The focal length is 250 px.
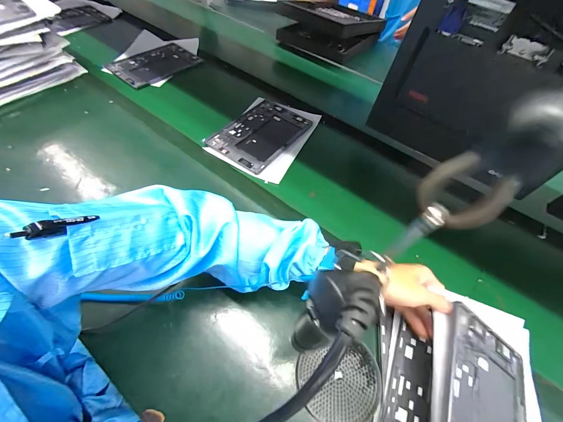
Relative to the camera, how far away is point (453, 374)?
0.28 m

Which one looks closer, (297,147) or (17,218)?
(17,218)

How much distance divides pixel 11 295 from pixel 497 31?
68.7cm

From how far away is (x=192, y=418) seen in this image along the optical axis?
31.9 centimetres

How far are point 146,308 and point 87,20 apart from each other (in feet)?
3.96

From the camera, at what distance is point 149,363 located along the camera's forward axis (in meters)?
0.36

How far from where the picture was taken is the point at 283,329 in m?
0.39

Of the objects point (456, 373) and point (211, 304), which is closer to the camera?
point (456, 373)

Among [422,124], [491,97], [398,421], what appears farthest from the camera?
[422,124]

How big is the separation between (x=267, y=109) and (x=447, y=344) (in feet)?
2.18

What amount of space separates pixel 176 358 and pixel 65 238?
248mm

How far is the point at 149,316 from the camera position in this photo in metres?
0.38

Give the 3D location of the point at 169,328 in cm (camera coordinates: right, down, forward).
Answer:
(-17.2, 18.0, 37.7)

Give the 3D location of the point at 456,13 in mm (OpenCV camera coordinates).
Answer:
(290, -331, 409)

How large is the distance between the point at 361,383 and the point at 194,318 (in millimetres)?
264

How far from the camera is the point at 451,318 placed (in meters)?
0.31

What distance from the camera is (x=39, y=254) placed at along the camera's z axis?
0.639 ft

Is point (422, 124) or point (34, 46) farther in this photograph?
point (34, 46)

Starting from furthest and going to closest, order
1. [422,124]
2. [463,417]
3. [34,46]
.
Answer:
[34,46]
[422,124]
[463,417]

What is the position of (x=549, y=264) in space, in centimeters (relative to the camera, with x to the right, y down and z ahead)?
(55.0, 10.9, 50.6)

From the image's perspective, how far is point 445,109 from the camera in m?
0.48

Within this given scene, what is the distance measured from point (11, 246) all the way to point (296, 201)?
43.1 cm

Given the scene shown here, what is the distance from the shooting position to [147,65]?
0.81m
